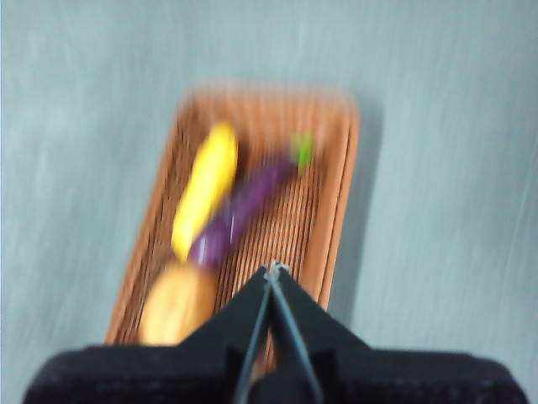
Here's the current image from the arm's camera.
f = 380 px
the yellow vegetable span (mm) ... 150
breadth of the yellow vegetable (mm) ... 41
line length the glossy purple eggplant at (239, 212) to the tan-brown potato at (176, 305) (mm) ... 95
